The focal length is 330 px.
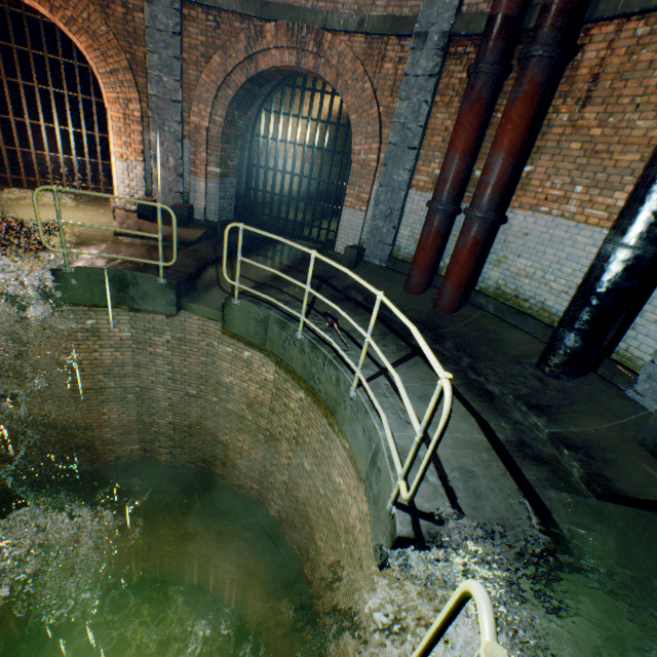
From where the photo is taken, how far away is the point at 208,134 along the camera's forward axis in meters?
7.84

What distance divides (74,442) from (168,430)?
6.45ft

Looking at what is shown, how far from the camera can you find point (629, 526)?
2.92 m

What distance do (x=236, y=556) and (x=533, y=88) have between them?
11953 mm

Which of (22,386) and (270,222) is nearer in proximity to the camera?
(22,386)

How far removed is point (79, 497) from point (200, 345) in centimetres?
538

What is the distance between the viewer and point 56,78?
53.0ft

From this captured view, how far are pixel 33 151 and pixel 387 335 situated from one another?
1086cm

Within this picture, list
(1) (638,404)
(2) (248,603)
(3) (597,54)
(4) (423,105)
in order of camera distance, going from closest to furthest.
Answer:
(1) (638,404), (3) (597,54), (4) (423,105), (2) (248,603)

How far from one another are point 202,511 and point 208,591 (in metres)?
3.72

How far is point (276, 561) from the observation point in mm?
7605

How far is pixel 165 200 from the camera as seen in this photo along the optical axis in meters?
8.18

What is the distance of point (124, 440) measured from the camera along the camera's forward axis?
305 inches

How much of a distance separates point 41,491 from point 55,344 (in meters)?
3.83

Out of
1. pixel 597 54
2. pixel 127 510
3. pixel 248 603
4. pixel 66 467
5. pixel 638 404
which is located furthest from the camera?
pixel 248 603

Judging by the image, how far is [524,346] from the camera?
17.0 feet

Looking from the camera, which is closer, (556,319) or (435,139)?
(556,319)

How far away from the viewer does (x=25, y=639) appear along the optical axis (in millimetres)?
8797

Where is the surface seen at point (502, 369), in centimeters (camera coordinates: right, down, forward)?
(254, 59, 480)

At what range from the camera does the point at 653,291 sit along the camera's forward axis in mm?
4051

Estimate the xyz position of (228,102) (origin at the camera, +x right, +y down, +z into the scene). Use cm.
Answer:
(-230, -519, 754)

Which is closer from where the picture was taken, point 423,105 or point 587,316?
point 587,316

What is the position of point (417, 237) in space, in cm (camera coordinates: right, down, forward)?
(190, -195, 705)
